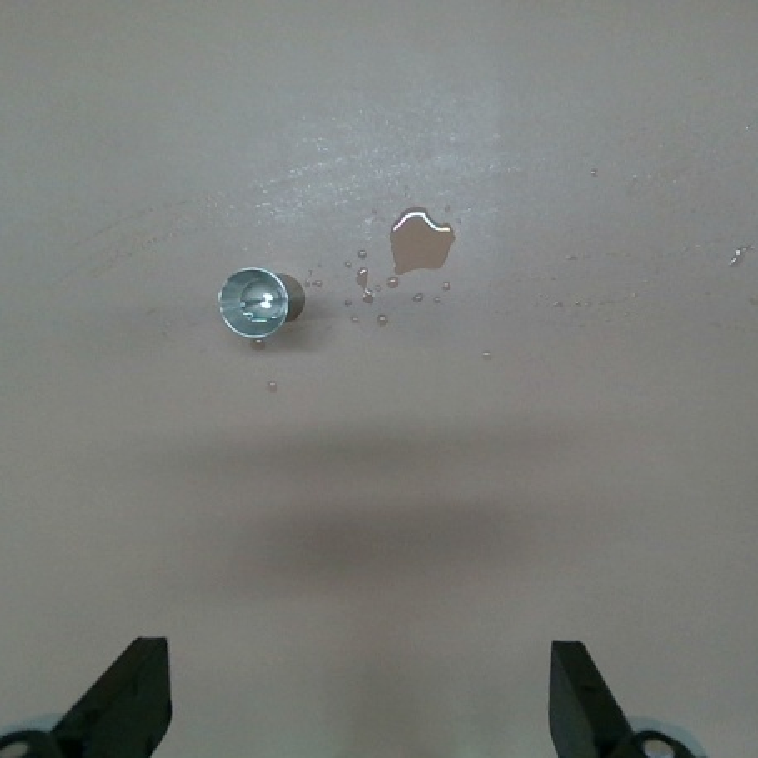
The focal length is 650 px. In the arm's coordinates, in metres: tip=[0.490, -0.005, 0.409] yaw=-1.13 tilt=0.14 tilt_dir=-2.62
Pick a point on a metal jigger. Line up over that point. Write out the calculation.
Metal jigger: at (259, 299)
Where the gripper would land: (386, 371)
Error right in the picture ≈ -0.085 m
Error up in the picture ≈ 0.072 m
Picture right, in the arm's axes = (cos(yaw), sin(yaw)) = (cos(-1.13), sin(-1.13)) = (0.427, -0.904)
Picture up, in the arm's axes = (-sin(yaw), cos(yaw)) = (0.904, 0.427)
Move = error right × picture right + error up × picture up = -0.085 × (0.427, -0.904) + 0.072 × (0.904, 0.427) = (0.029, 0.108) m
New position = tip + move = (0.490, -0.005) + (0.029, 0.108) = (0.519, 0.103) m
Length of the move = √(0.029² + 0.108²) = 0.112 m
Already lined up (within 0.02 m)? 0.112 ≥ 0.02, so no
